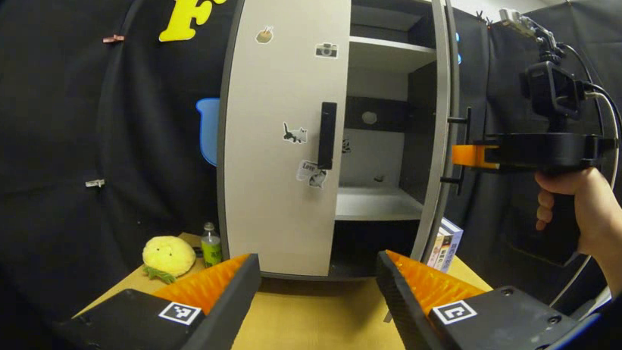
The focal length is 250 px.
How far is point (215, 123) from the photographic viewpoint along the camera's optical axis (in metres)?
0.87

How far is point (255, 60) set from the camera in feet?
1.47

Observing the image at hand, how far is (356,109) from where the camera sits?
775 mm

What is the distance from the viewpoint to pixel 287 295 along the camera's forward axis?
66.0cm

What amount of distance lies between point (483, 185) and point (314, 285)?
36.66 inches

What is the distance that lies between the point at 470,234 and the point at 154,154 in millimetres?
1560

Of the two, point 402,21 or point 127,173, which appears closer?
point 402,21

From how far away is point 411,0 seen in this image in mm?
415

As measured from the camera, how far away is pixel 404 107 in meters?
0.76

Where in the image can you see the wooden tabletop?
[319,344]

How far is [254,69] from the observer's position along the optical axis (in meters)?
0.45

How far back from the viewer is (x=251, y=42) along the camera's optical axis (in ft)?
1.43

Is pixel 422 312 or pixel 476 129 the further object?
pixel 476 129

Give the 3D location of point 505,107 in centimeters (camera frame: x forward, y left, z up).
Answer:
(91.0, -101.1, 35.0)

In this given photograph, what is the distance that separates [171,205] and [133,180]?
0.720 feet

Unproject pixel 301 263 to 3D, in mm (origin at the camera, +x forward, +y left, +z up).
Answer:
(582, 24, -257)

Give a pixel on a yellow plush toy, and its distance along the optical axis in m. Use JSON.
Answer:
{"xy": [167, 257], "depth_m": 0.649}

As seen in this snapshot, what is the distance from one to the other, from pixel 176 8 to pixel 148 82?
15.83 inches

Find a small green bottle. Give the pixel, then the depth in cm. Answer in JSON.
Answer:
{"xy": [210, 243], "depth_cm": 68.4}

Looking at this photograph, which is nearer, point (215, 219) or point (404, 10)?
point (404, 10)
